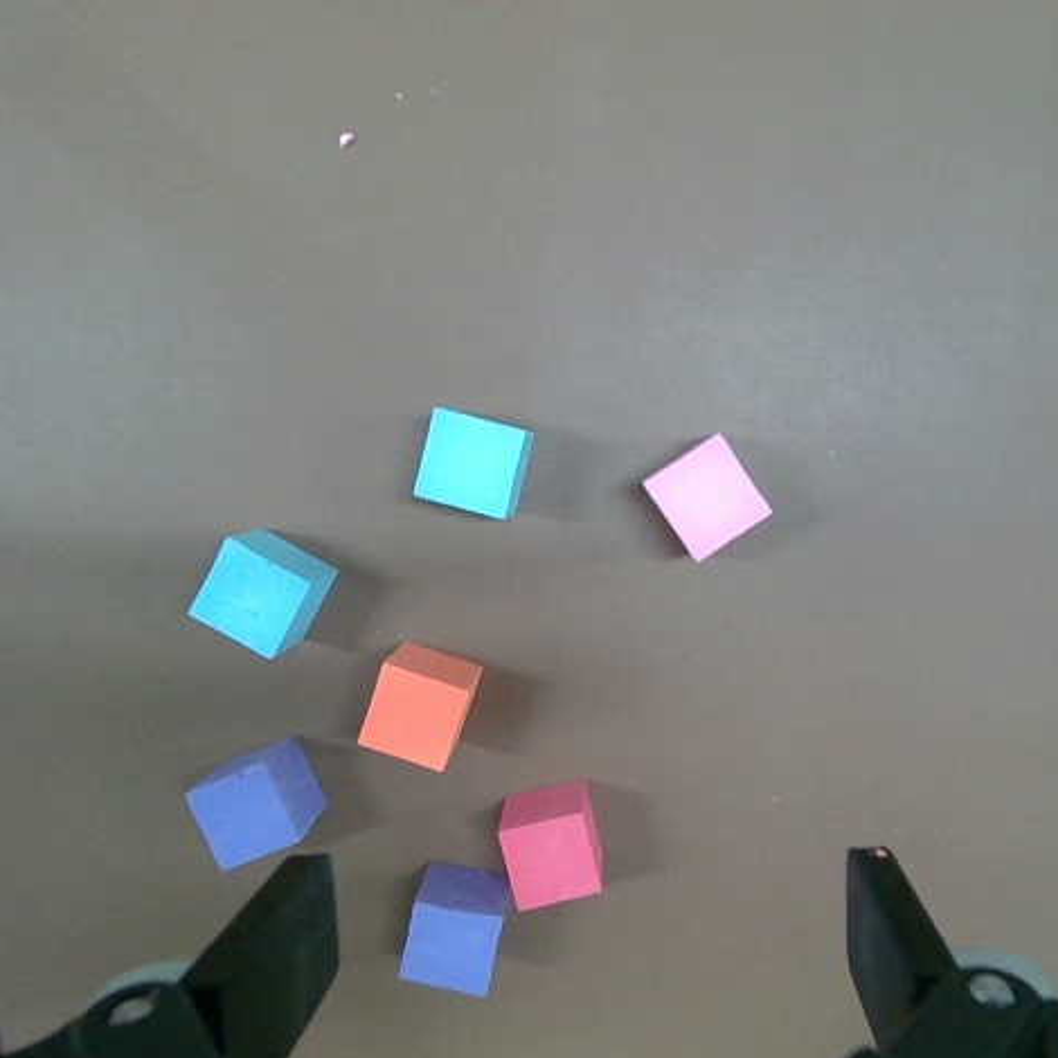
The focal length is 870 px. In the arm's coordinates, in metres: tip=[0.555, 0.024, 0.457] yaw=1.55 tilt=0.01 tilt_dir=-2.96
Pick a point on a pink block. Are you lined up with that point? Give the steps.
Pink block: pixel (703, 494)
Spot straight below the gripper: (631, 559)
Gap right in the picture ≈ 0.048 m
Gap up in the picture ≈ 0.050 m
Picture right, in the arm's axes = (cos(yaw), sin(yaw)) = (cos(1.55), sin(1.55)) = (0.021, 1.000)
Picture up, in the arm's axes = (-sin(yaw), cos(yaw)) = (-1.000, 0.021)
Move = gap right * picture right + gap up * picture up = 0.048 * (0.021, 1.000) + 0.050 * (-1.000, 0.021) = (-0.049, 0.049) m
Target = tip + move = (0.555, 0.024) + (-0.049, 0.049) = (0.506, 0.073) m
Distance to move = sqrt((-0.049)^2 + 0.049^2) = 0.069 m
Lined up (within 0.02 m)? 0.069 >= 0.02, so no
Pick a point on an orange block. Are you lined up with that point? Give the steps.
Orange block: pixel (424, 696)
Spot straight below the gripper: (631, 559)
Gap right in the picture ≈ -0.135 m
Gap up in the picture ≈ -0.081 m
Picture right, in the arm's axes = (cos(yaw), sin(yaw)) = (cos(1.55), sin(1.55)) = (0.021, 1.000)
Picture up, in the arm's axes = (-sin(yaw), cos(yaw)) = (-1.000, 0.021)
Move = gap right * picture right + gap up * picture up = -0.135 * (0.021, 1.000) + (-0.081) * (-1.000, 0.021) = (0.078, -0.137) m
Target = tip + move = (0.555, 0.024) + (0.078, -0.137) = (0.633, -0.113) m
Distance to move = sqrt(0.078^2 + (-0.137)^2) = 0.158 m
Lined up (within 0.02 m)? 0.158 >= 0.02, so no
